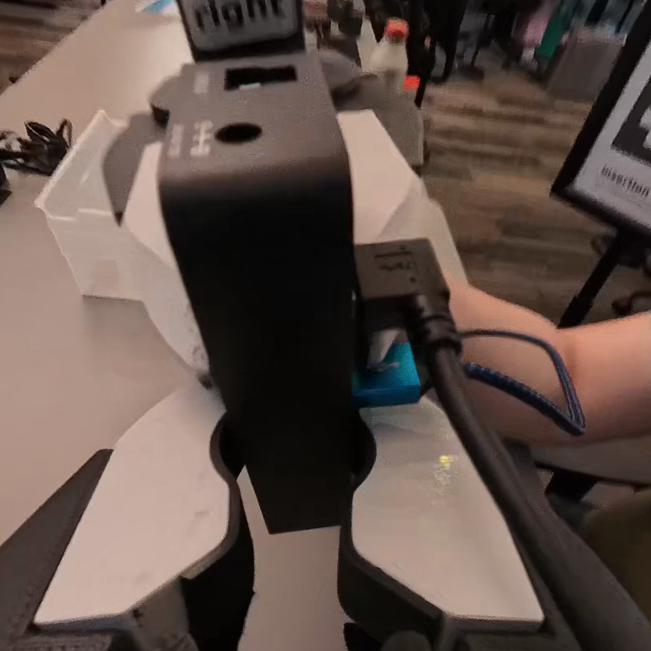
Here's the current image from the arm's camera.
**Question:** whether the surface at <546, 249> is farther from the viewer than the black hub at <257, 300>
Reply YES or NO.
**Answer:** YES.

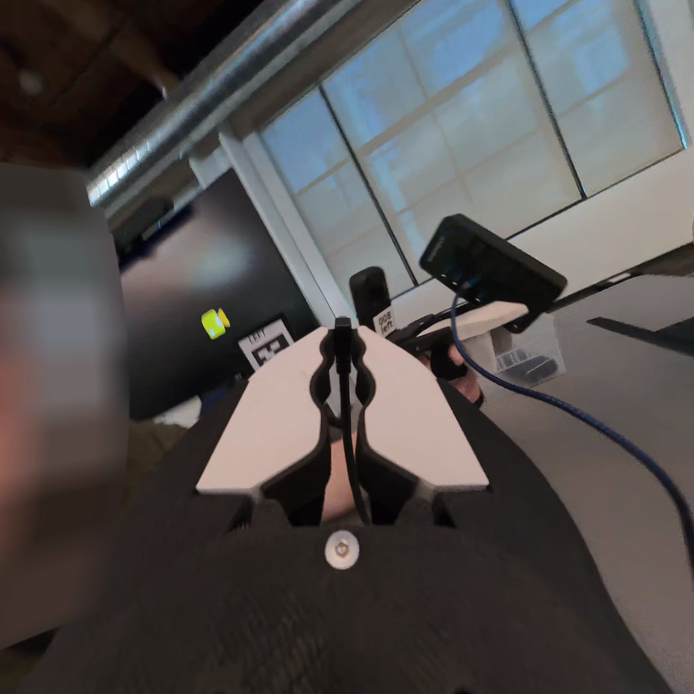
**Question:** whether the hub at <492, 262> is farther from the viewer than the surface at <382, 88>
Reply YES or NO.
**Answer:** NO.

